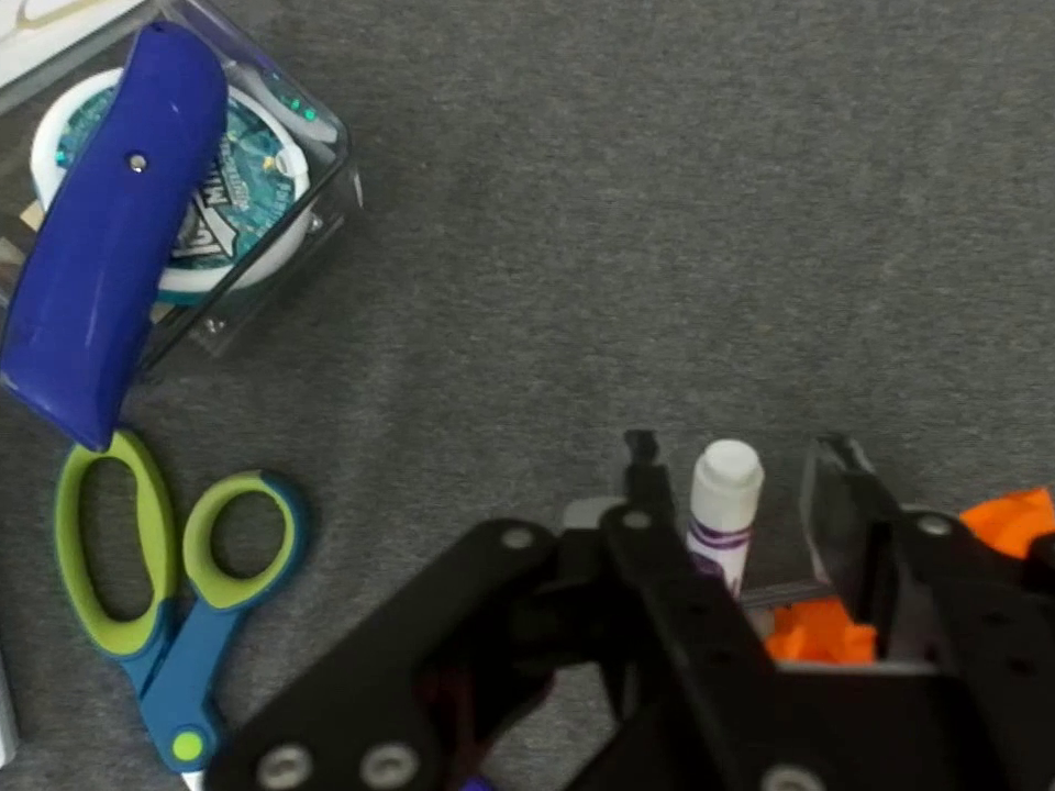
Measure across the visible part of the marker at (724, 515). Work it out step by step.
Real size ≈ 1.4 cm
Endpoints: (690, 508), (752, 521)
Apparent size = √((752 - 690)² + (521 - 508)²) = 63 px
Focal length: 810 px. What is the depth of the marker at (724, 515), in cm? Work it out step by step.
Distance from the camera = focal length × real size / apparent size = 810 × 1.4 / 63 = 18.0 cm
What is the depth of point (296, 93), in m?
0.26
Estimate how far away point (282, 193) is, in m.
0.26
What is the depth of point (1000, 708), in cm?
8.0
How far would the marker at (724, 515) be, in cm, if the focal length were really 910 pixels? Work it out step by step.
Distance from the camera = focal length × real size / apparent size = 910 × 1.4 / 63 = 20.2 cm
